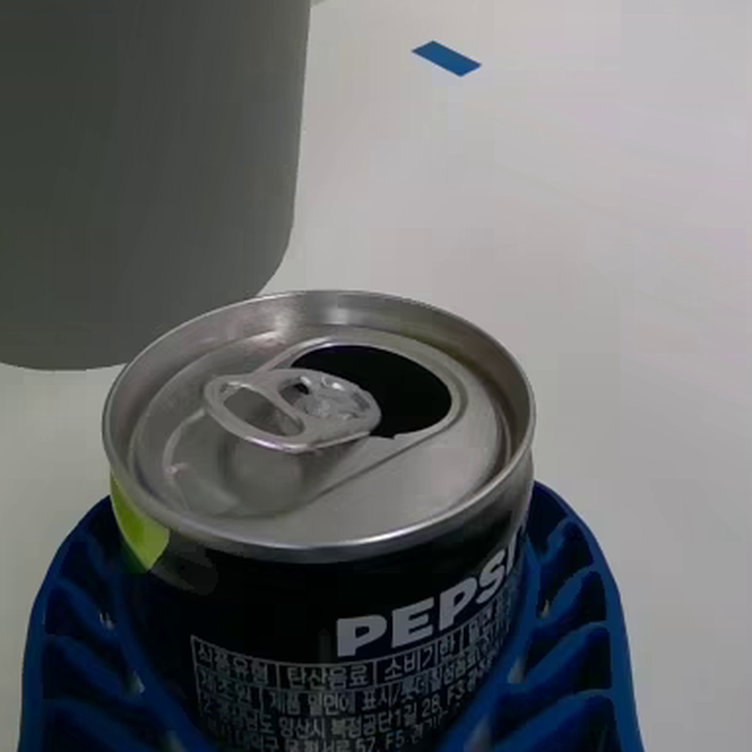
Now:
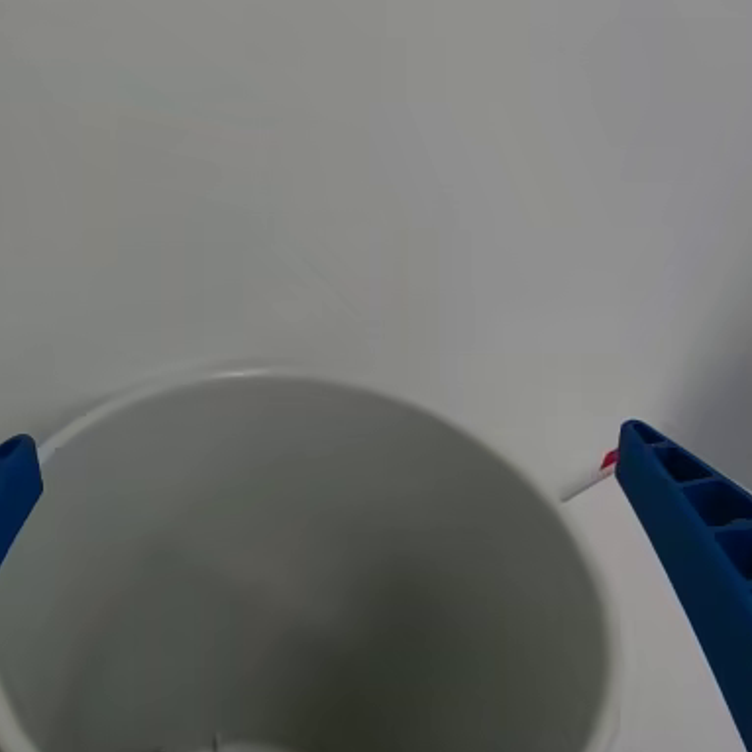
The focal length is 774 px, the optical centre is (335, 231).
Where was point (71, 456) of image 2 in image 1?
out of view
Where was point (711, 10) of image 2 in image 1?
out of view
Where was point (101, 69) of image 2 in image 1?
out of view
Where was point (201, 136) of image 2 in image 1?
out of view
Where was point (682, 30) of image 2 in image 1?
out of view
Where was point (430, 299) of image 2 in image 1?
out of view
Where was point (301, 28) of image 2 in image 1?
out of view
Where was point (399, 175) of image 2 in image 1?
out of view
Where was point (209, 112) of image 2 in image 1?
out of view
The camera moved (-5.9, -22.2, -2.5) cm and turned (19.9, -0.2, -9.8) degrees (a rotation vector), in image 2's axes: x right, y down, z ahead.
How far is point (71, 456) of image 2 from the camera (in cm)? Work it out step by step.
Same point in image 1: out of view, so can't triangulate
Depth by eye ≈ 28.8 cm
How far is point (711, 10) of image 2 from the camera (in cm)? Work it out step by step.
Same point in image 1: out of view, so can't triangulate
Depth by eye ≈ 46.8 cm
